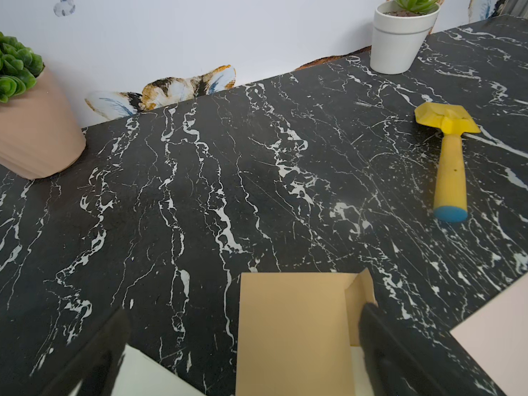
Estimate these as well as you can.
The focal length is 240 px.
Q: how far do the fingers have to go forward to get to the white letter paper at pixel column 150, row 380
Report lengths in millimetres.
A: approx. 39 mm
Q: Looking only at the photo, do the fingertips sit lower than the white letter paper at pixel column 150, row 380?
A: no
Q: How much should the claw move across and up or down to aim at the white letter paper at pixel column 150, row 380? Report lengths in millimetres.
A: left 74 mm, down 127 mm
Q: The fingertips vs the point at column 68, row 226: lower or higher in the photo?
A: lower
